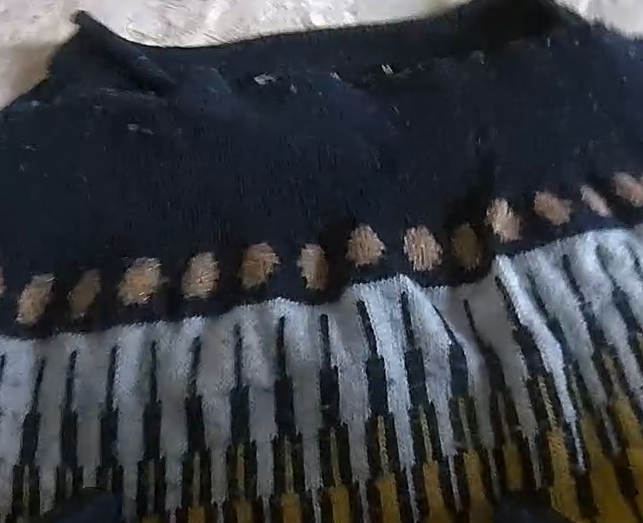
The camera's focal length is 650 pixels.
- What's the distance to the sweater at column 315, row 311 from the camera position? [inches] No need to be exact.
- 6 in.
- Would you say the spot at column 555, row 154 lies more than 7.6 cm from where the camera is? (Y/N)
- Y.
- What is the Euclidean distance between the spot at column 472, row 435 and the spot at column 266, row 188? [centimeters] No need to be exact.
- 8 cm.
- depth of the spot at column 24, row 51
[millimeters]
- 218 mm.
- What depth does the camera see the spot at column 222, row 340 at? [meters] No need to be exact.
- 0.14 m.
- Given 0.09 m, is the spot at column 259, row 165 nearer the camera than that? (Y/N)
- N.
